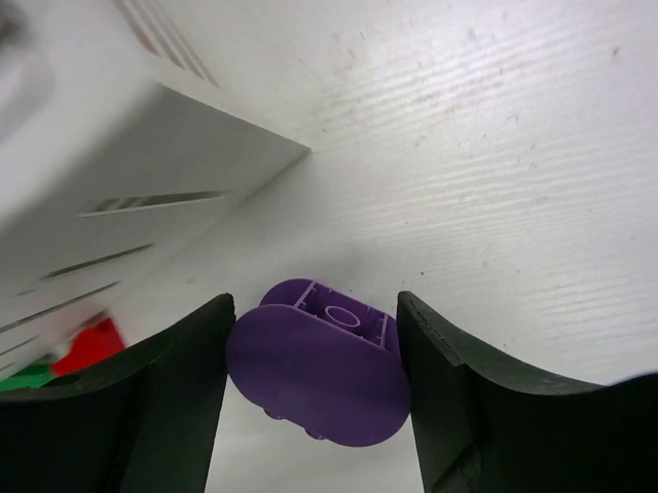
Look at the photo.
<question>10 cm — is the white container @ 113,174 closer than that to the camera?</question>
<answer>yes</answer>
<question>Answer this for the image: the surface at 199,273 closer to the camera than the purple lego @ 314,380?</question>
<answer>no</answer>
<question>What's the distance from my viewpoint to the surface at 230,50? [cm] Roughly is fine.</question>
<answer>18</answer>
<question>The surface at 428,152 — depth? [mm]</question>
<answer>176</answer>
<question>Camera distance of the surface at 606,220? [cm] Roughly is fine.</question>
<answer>17</answer>
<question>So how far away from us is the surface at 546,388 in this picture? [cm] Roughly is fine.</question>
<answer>6</answer>
